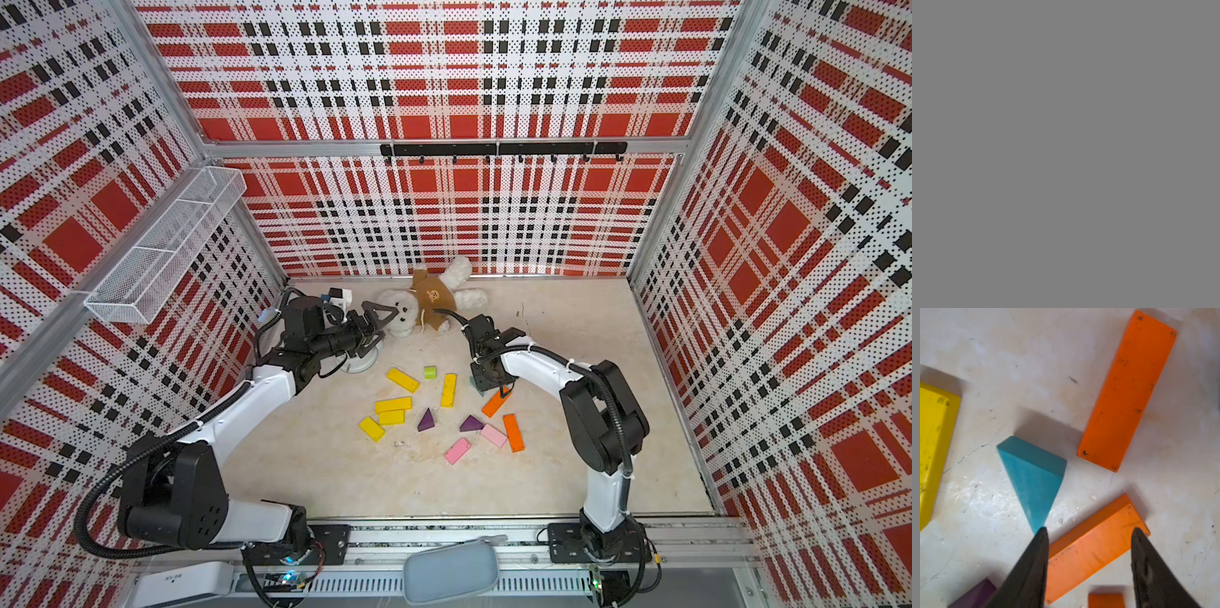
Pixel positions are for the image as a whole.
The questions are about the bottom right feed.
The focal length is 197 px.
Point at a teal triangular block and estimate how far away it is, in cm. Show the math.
Location: (1035, 475)
Edge pixels: (1014, 489), (1065, 466)
Apparent size = √((1065 - 1014)² + (489 - 466)²) = 56 px
True size ≈ 3.4 cm
Distance from the camera = focal length × true size / apparent size = 197 × 3.4 / 56 = 12.0 cm
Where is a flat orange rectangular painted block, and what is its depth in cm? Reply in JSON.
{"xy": [1092, 548], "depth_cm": 14.0}
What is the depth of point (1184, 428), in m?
0.14
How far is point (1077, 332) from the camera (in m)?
0.13
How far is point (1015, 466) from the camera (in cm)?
11.7
